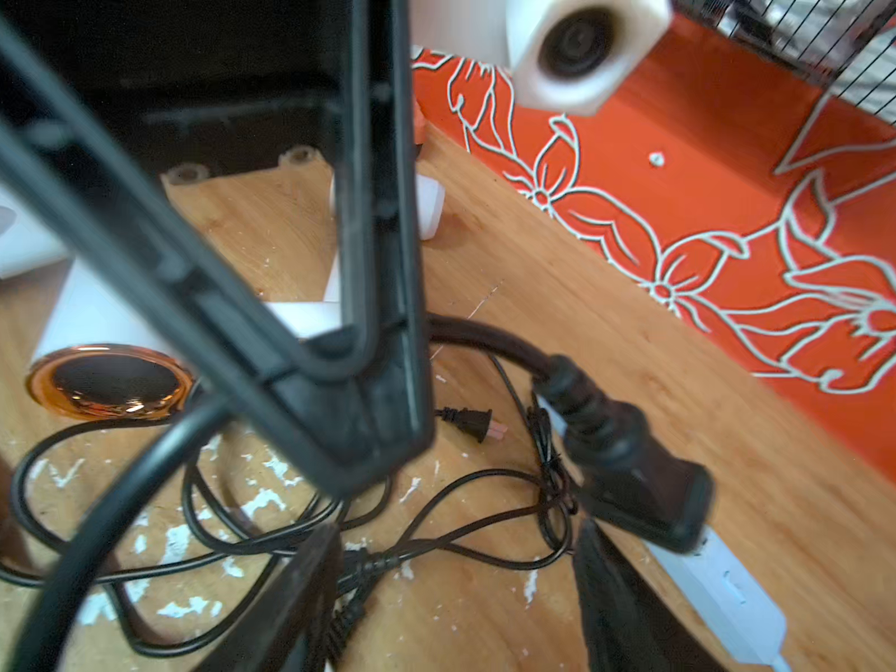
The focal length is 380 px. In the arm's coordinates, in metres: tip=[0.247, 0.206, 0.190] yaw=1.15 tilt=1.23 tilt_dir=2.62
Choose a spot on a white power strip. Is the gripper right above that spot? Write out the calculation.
White power strip: pixel (730, 587)
Spot straight below the gripper: (374, 633)
Gap right in the picture ≈ 0.251 m
Gap up in the picture ≈ 0.034 m
Picture right, in the arm's axes = (cos(yaw), sin(yaw)) = (cos(1.15), sin(1.15)) = (0.408, 0.913)
Picture up, in the arm's axes = (-sin(yaw), cos(yaw)) = (-0.913, 0.408)
Move = gap right × picture right + gap up × picture up = 0.251 × (0.408, 0.913) + 0.034 × (-0.913, 0.408) = (0.071, 0.243) m
Goal = tip + move = (0.247, 0.206) + (0.071, 0.243) = (0.318, 0.449) m
Distance to move = √(0.071² + 0.243²) = 0.253 m
Lined up (within 0.02 m)? 0.253 ≥ 0.02, so no
